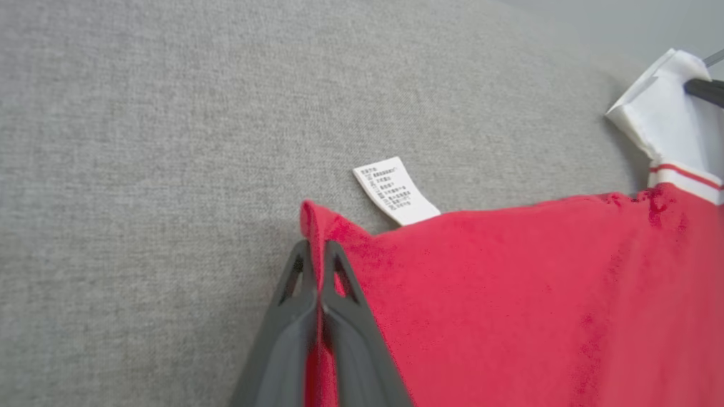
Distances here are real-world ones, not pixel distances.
- how far apart point x=263, y=112 and point x=275, y=375
- It's about 10.5 cm.
- Checking: how far is point x=715, y=216 from my camera right now?
- Somewhere near 26.0 cm.
- How far does the camera sit from point x=487, y=189?
- I'd estimate 18.0 cm.
